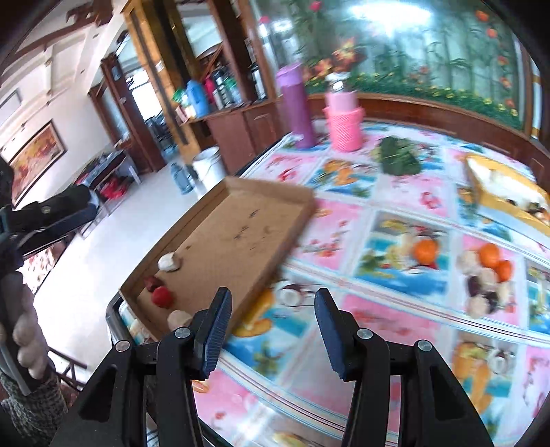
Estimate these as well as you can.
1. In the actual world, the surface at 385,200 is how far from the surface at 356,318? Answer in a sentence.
The actual distance between the surface at 385,200 and the surface at 356,318 is close to 20.8 centimetres.
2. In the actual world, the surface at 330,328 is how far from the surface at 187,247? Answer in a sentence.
The actual distance between the surface at 330,328 and the surface at 187,247 is close to 32.0 centimetres.
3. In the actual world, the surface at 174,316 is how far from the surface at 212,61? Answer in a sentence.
The actual distance between the surface at 174,316 and the surface at 212,61 is close to 218.3 centimetres.
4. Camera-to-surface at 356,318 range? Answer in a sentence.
From the viewpoint of this photo, the surface at 356,318 is 20.4 centimetres away.
